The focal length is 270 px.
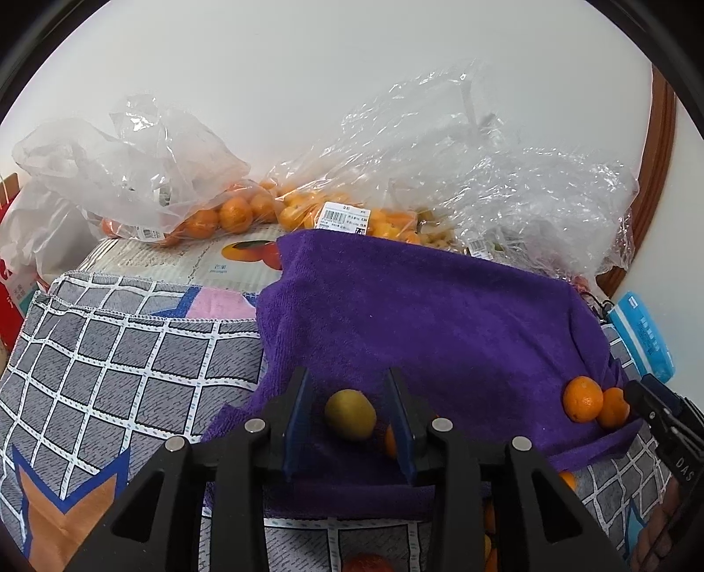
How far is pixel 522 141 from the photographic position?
290 millimetres

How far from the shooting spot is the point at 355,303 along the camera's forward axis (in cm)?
20.8

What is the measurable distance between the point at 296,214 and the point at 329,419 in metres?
0.230

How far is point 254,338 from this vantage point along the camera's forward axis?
0.575 ft

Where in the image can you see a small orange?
(390, 441)

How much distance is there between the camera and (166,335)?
16.5 cm

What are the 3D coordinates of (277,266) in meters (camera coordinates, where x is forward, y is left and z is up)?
(0.246, 0.066, 0.036)

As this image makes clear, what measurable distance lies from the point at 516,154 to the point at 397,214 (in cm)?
16.4

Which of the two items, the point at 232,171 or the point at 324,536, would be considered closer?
the point at 324,536

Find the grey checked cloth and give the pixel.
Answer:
[110, 352]

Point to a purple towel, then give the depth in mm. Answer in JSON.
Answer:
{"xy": [423, 317], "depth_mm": 220}

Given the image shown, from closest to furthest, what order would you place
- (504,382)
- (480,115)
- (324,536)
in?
(324,536)
(504,382)
(480,115)

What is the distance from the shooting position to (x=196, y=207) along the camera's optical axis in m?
0.187

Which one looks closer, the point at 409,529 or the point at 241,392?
the point at 409,529

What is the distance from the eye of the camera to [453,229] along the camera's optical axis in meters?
0.279

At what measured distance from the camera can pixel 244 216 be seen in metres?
0.277

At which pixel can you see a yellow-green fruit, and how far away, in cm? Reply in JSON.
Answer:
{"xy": [351, 414], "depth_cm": 12.6}

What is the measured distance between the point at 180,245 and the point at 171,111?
14.7 cm

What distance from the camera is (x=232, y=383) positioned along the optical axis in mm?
148

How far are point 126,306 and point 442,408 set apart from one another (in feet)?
0.845

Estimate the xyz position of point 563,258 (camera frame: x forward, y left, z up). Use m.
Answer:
(0.257, -0.273, 0.059)
